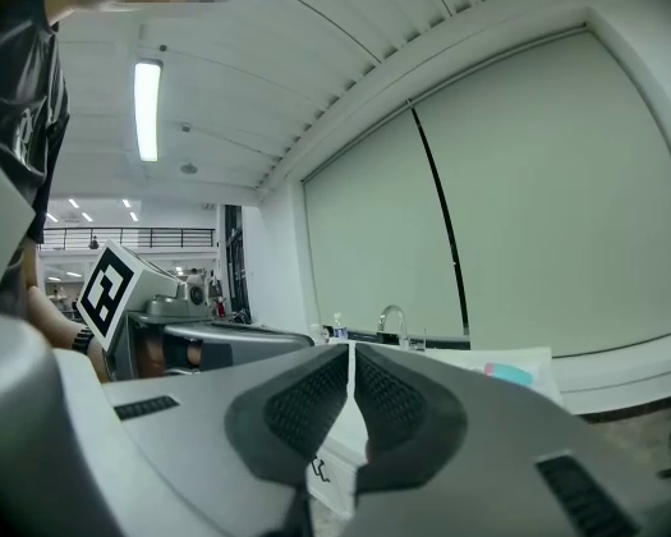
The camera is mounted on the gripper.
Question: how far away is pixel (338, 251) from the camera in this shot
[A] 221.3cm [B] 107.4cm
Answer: A

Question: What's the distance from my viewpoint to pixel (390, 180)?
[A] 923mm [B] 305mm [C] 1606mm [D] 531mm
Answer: C

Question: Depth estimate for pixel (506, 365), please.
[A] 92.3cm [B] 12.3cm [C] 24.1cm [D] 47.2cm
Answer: D

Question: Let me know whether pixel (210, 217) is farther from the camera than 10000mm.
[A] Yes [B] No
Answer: B

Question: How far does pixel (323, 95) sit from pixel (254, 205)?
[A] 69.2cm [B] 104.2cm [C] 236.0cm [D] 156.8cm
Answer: C

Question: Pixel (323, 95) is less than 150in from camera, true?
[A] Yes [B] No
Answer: A

